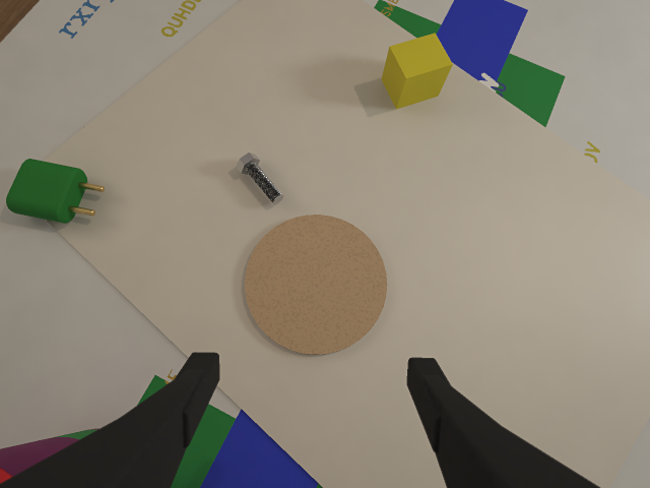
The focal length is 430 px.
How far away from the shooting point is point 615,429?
11.28 inches

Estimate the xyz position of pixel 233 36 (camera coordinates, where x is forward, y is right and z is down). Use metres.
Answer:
(0.372, -0.080, -0.180)

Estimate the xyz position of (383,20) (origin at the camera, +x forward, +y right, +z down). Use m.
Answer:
(0.384, 0.052, -0.199)

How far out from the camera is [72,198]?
30.8 cm

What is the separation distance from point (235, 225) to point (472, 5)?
0.30 m

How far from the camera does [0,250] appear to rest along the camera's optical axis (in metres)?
0.31

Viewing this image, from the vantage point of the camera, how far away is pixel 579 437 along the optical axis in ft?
0.93

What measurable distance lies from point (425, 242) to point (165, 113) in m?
0.23

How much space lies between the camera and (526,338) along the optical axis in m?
0.30

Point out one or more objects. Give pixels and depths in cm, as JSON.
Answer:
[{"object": "bolt", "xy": [259, 176], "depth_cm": 31.9}, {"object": "coaster", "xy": [316, 284], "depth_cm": 30.4}, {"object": "block", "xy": [415, 70], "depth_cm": 32.2}, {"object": "charger", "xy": [49, 191], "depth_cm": 29.9}]

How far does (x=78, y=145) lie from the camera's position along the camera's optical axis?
1.095 ft

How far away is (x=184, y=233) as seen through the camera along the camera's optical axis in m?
0.32

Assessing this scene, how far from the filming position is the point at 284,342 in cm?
29.1

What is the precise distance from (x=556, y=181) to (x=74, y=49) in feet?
1.35

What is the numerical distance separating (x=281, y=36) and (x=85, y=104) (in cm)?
17.2

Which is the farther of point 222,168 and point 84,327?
point 222,168

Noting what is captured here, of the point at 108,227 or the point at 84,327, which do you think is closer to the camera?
the point at 84,327

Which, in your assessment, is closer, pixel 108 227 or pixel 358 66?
pixel 108 227
